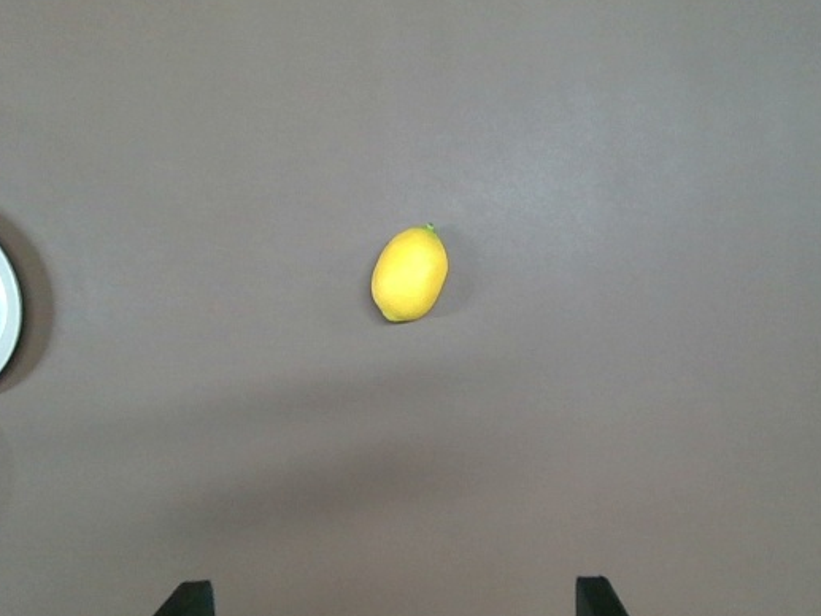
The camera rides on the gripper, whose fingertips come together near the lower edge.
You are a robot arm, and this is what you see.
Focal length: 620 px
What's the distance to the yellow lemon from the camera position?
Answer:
roughly 20.8 inches
